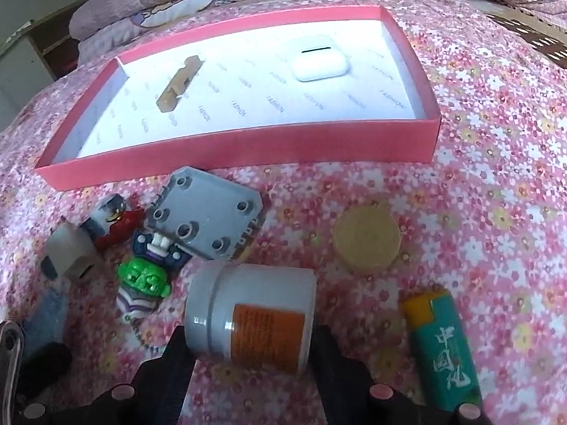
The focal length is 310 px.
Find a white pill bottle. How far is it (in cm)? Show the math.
Location: (254, 314)
Opposite edges: (186, 307), (312, 323)
Size in the image = √((312 - 186)² + (323 - 307)²) = 127 px
True size ≈ 4.3 cm
Depth = focal length · true size / size in the image = 310 · 4.3 / 127 = 10.5 cm
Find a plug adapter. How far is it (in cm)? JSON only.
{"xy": [74, 251], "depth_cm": 15.7}
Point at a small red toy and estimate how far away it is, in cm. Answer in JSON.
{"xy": [114, 221], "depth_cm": 16.8}
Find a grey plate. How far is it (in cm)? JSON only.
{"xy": [204, 219], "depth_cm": 16.5}
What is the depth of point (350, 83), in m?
0.19
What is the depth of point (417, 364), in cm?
11.0
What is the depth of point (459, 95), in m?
0.16
